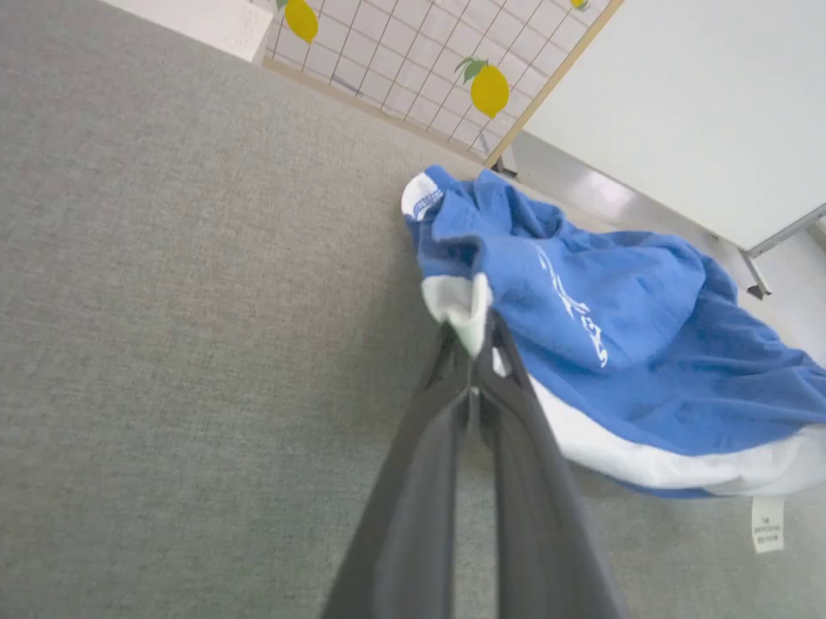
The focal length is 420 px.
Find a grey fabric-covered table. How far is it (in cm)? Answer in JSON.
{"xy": [125, 327], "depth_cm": 14.4}
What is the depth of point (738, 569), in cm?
24.7
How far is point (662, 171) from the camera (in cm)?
120.4
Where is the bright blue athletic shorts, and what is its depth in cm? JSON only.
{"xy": [641, 344], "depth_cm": 21.7}
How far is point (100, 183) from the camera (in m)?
0.165
